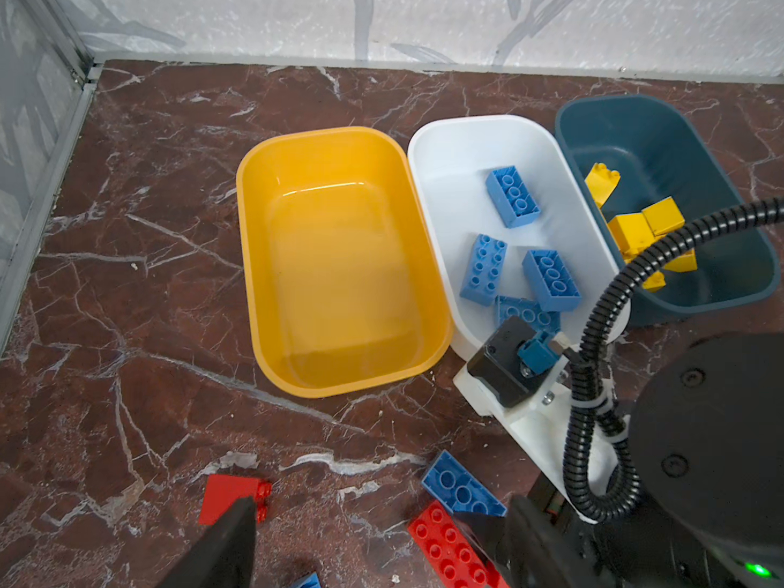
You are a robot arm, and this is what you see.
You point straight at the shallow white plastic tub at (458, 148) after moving 9.3 cm to the right and 6.1 cm up.
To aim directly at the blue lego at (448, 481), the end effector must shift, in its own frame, down.
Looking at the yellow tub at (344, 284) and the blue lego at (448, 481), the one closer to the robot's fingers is the blue lego.
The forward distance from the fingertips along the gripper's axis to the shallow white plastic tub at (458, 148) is 37.2 cm.
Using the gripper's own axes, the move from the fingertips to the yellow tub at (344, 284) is 3.2 cm to the left, 5.3 cm down and 28.2 cm forward.
